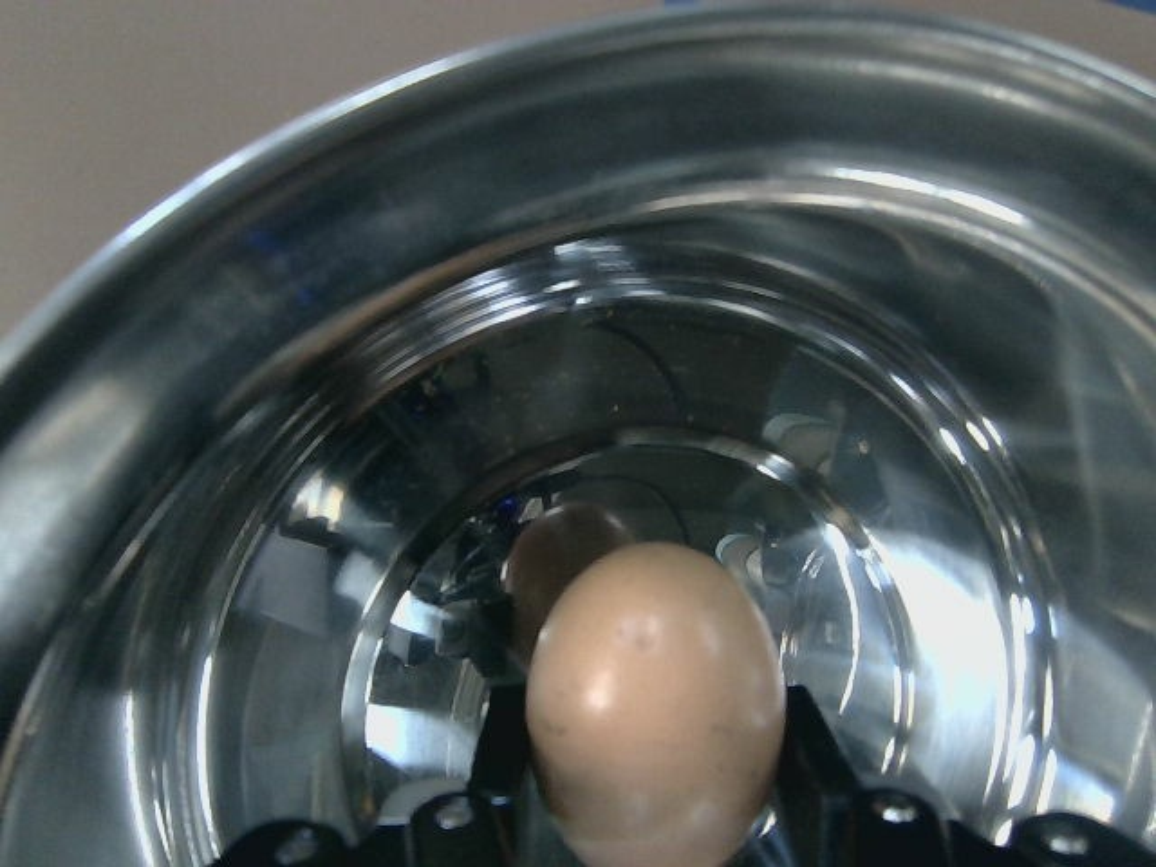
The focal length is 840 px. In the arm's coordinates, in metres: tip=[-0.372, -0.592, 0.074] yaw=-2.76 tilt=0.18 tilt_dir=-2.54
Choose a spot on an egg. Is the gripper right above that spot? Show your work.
Egg: at (654, 703)
Spot straight below the gripper: (647, 736)
Offset right in the image ≈ -0.007 m
Offset up in the image ≈ 0.020 m
Image right, in the arm's axes = (cos(yaw), sin(yaw)) = (cos(-2.76), sin(-2.76)) = (-0.928, -0.372)
Image up, in the arm's axes = (-sin(yaw), cos(yaw)) = (0.372, -0.928)
Move = offset right * image right + offset up * image up = -0.007 * (-0.928, -0.372) + 0.020 * (0.372, -0.928) = (0.014, -0.016) m
Target = tip + move = (-0.372, -0.592) + (0.014, -0.016) = (-0.358, -0.608) m
Distance to move = sqrt(0.014^2 + (-0.016)^2) = 0.021 m
Lined up (within 0.02 m)? 0.021 >= 0.02, so no
